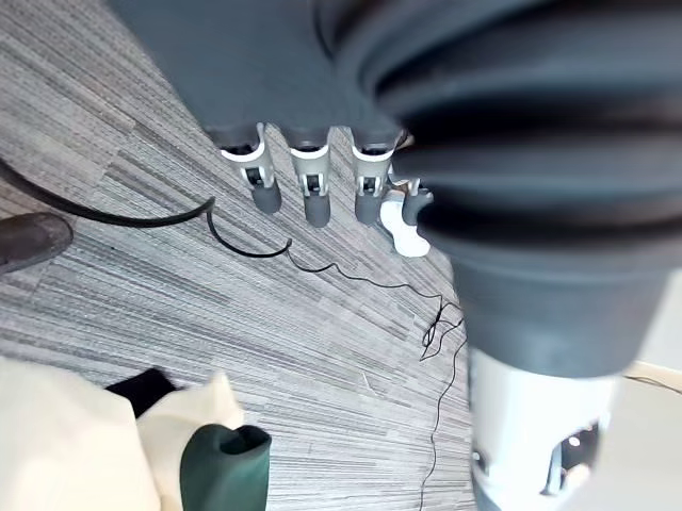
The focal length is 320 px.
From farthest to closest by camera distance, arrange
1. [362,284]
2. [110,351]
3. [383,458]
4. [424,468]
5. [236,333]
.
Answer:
1. [424,468]
2. [383,458]
3. [362,284]
4. [236,333]
5. [110,351]

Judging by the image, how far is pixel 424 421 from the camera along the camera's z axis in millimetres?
1298

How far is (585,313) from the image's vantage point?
70 millimetres

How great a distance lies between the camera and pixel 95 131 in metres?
0.475

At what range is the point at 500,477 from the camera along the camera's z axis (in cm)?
11.9

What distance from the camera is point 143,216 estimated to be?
0.537 meters

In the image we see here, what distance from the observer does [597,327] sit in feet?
0.235

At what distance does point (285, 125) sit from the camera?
78mm

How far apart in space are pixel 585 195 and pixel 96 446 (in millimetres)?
197

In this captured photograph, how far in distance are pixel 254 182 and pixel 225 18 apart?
3.91 inches

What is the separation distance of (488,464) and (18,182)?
619 mm

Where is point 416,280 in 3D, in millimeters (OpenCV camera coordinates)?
(230, 49, 1102)

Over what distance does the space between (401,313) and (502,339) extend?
3.306ft

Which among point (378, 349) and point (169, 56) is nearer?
point (169, 56)

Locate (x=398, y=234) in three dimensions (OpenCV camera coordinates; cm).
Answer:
(14.6, -9.5, 96.0)

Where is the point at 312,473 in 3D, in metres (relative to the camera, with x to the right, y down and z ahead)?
(-0.104, 0.587, 0.910)

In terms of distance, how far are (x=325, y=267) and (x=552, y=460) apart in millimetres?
737

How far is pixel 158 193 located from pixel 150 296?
0.593ft

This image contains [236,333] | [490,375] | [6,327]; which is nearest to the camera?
[490,375]

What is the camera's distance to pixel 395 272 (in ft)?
3.351

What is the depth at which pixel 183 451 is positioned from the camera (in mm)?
167

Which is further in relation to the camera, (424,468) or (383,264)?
(424,468)

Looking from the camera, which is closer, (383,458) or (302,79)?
(302,79)
